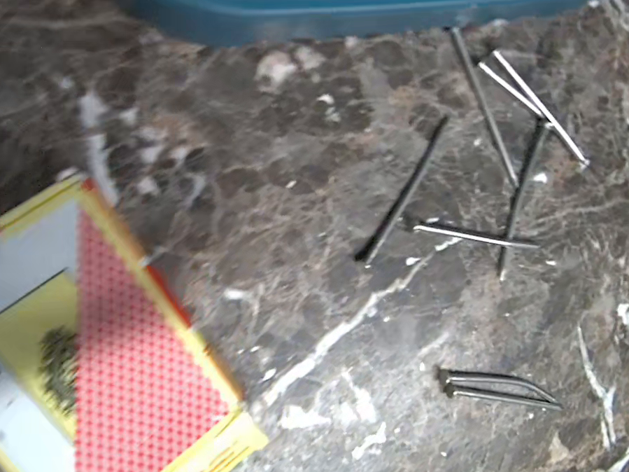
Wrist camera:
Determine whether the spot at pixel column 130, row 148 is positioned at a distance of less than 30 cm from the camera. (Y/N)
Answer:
Y
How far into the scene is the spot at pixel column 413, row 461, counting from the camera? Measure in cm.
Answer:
Approximately 20.9 cm.
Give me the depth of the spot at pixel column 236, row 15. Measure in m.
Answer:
0.119 m, roughly.
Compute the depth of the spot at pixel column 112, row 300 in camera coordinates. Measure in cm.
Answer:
The camera is 15.3 cm from the spot at pixel column 112, row 300.
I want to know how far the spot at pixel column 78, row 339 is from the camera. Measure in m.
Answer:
0.150 m, roughly.
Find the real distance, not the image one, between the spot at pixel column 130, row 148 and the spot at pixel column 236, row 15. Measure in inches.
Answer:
They're about 2.9 in apart.
